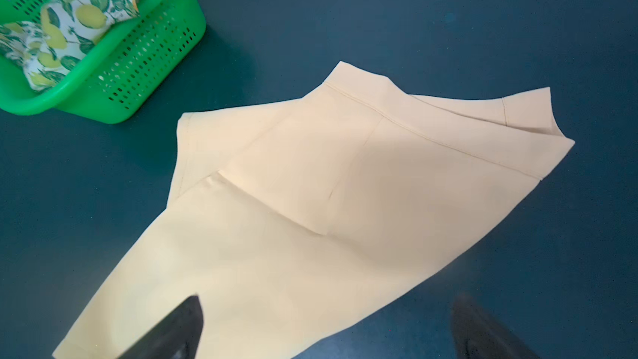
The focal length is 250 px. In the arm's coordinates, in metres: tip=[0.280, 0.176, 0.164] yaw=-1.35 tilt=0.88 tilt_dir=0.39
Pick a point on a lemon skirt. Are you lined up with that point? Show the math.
Lemon skirt: at (57, 26)
Where the gripper would land, going straight down: (355, 290)
Error right in the image ≈ -0.276 m
Error up in the image ≈ 0.231 m
Image right, in the arm's axes = (cos(yaw), sin(yaw)) = (cos(-1.35), sin(-1.35)) = (0.219, -0.976)
Image up, in the arm's axes = (-sin(yaw), cos(yaw)) = (0.976, 0.219)
Move = error right × image right + error up × image up = -0.276 × (0.219, -0.976) + 0.231 × (0.976, 0.219) = (0.165, 0.320) m
Target = tip + move = (0.280, 0.176) + (0.165, 0.320) = (0.445, 0.496) m
Length of the move = √(0.165² + 0.320²) = 0.360 m
Lined up (within 0.02 m)? 0.360 ≥ 0.02, so no
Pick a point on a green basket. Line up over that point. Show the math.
Green basket: at (151, 60)
Where the gripper would land, going straight down: (355, 290)
Error right in the image ≈ -0.245 m
Error up in the image ≈ 0.255 m
Image right, in the arm's axes = (cos(yaw), sin(yaw)) = (cos(-1.35), sin(-1.35)) = (0.219, -0.976)
Image up, in the arm's axes = (-sin(yaw), cos(yaw)) = (0.976, 0.219)
Move = error right × image right + error up × image up = -0.245 × (0.219, -0.976) + 0.255 × (0.976, 0.219) = (0.195, 0.295) m
Target = tip + move = (0.280, 0.176) + (0.195, 0.295) = (0.475, 0.471) m
Length of the move = √(0.195² + 0.295²) = 0.354 m
Lined up before moving (within 0.02 m)? 0.354 ≥ 0.02, so no
